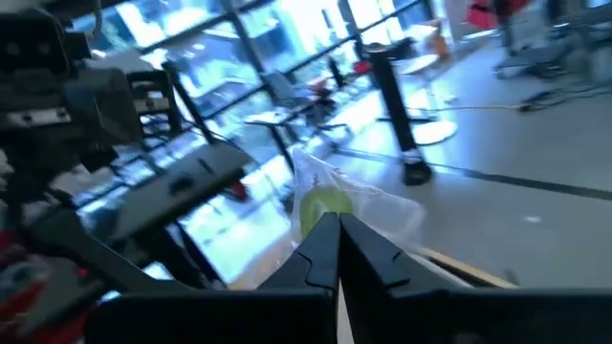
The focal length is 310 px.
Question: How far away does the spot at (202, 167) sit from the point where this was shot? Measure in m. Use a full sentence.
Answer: Judging by eye, the spot at (202, 167) is 1.10 metres from the camera.

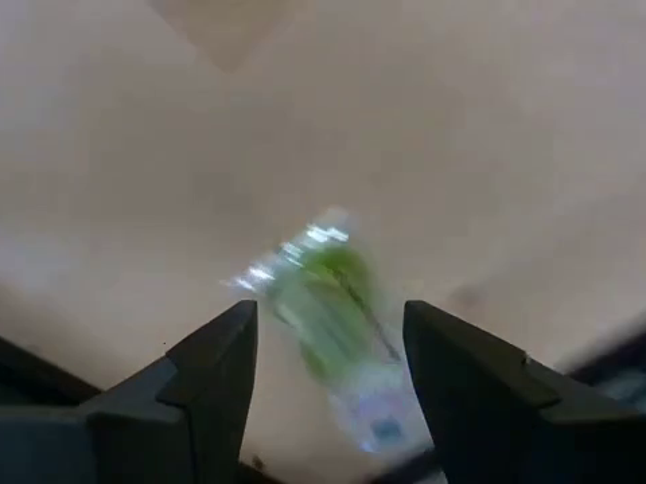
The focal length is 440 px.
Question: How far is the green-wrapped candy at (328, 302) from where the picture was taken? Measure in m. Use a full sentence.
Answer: The green-wrapped candy at (328, 302) is at a depth of 0.13 metres.

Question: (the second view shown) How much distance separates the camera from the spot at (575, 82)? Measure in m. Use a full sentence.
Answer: The camera sees the spot at (575, 82) at a depth of 0.11 metres.

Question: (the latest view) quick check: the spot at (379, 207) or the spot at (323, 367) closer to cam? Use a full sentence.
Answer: The spot at (379, 207) and the spot at (323, 367) differ in depth, and the closer of them is the spot at (379, 207).

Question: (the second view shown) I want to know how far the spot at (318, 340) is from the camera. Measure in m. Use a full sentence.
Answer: In camera coordinates, the spot at (318, 340) has a depth of 0.14 metres.

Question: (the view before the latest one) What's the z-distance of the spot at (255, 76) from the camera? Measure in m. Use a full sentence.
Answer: The z-distance from the camera to the spot at (255, 76) is 3.84 metres.

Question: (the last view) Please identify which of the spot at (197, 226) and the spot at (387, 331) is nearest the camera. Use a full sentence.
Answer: Looking at the spot at (197, 226) and the spot at (387, 331), the camera sits closer to the spot at (197, 226).

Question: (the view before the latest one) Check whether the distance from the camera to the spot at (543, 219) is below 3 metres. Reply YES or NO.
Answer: YES

